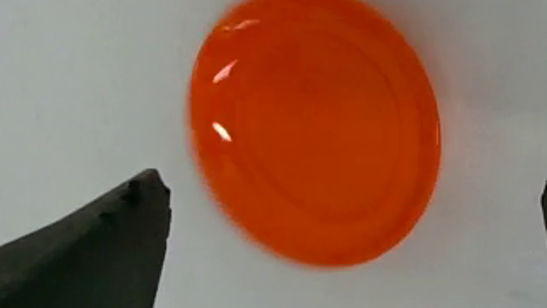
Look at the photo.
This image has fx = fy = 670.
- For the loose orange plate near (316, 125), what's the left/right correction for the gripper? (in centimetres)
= left by 2.2
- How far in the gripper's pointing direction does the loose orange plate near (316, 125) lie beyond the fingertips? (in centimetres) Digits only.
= 14.0
